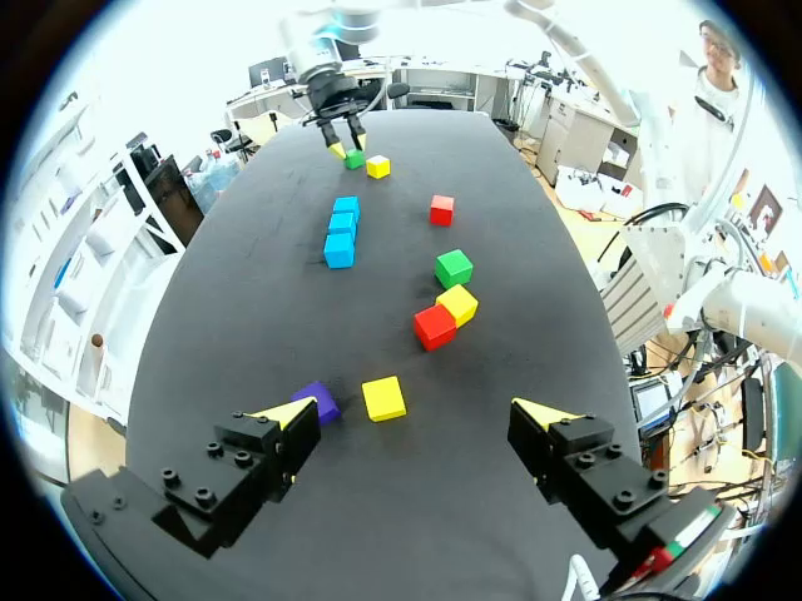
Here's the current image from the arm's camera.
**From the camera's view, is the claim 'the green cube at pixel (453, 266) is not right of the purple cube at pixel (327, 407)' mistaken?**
yes

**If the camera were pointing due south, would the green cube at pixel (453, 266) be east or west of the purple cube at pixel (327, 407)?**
west

